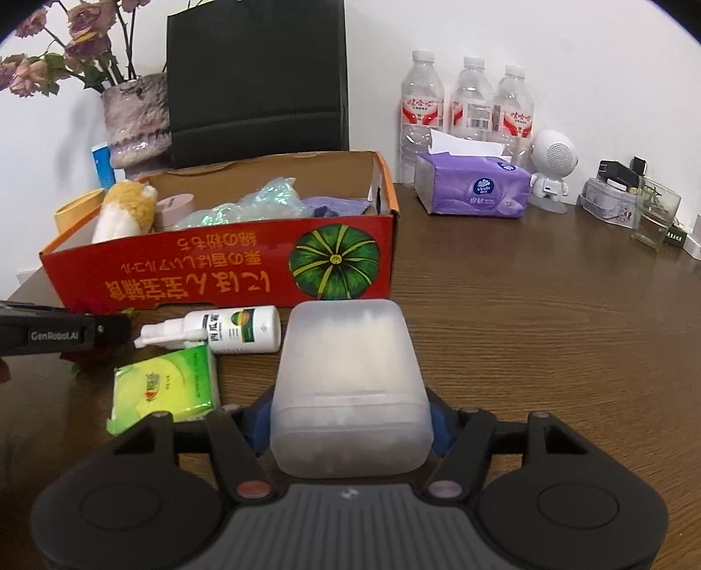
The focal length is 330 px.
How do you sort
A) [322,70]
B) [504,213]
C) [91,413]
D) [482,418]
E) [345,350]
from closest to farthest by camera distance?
1. [482,418]
2. [345,350]
3. [91,413]
4. [322,70]
5. [504,213]

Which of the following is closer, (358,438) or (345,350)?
(358,438)

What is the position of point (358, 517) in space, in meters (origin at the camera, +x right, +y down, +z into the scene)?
(0.001, 0.034, 0.048)

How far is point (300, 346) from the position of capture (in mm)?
132

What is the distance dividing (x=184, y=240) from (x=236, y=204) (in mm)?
92

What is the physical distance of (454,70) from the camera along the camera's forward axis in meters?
0.385

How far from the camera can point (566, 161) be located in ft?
1.255

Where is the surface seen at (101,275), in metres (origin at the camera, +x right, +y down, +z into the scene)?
(-0.209, -0.035, 0.213)

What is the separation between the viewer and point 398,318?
14.9 centimetres

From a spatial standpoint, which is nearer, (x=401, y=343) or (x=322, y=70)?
(x=401, y=343)

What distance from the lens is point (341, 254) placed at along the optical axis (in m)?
0.206

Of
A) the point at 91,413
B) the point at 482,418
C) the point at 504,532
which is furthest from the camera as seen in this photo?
the point at 91,413

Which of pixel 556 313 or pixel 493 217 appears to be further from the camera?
pixel 493 217

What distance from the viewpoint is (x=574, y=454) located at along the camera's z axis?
0.064 m

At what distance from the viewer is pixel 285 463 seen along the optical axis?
4.12 inches

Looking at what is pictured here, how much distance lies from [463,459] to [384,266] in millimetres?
160

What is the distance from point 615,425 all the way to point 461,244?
0.760 ft

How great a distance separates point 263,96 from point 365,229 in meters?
0.296

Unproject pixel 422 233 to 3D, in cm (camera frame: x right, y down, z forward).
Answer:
(7.7, -9.0, 33.9)

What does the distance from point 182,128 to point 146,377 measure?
1.275 feet

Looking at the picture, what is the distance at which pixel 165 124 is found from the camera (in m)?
0.396

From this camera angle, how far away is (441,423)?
100mm

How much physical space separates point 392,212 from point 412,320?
0.249ft
